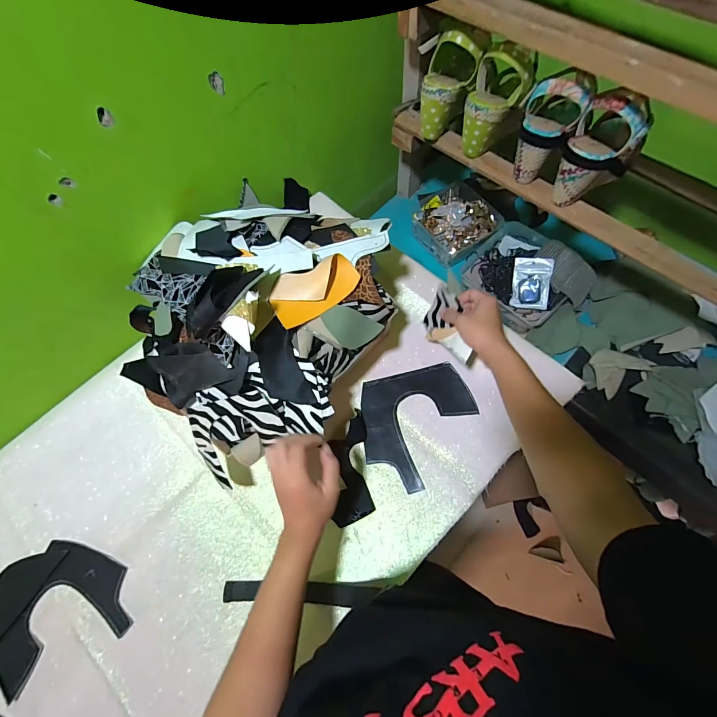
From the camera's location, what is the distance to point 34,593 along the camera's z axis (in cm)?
50.3

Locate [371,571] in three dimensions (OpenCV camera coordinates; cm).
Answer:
(1.8, 29.9, 49.7)

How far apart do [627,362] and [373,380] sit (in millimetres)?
501

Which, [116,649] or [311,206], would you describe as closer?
[116,649]

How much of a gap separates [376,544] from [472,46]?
2.389 ft

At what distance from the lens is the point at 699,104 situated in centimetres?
37.5

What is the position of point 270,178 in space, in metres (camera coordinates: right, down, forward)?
(-0.159, -0.323, 0.637)

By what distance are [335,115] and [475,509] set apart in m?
1.166

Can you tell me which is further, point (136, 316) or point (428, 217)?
point (428, 217)

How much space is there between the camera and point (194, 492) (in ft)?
1.786

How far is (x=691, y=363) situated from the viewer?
0.684 meters

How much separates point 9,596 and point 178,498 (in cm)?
26.3

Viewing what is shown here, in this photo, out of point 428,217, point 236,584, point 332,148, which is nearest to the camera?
point 236,584

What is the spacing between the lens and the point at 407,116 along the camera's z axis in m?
0.651

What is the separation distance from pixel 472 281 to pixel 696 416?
0.467 m

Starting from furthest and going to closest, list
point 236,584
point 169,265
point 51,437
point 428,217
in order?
1. point 428,217
2. point 51,437
3. point 236,584
4. point 169,265

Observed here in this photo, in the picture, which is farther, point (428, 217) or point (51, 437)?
point (428, 217)

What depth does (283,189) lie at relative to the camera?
672 millimetres

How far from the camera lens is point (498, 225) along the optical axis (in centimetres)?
78.5

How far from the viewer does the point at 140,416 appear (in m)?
0.598

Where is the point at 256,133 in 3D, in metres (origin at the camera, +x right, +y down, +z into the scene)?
(-0.162, -0.354, 0.559)

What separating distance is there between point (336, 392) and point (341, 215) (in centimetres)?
36.8

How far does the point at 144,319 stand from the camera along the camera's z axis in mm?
515
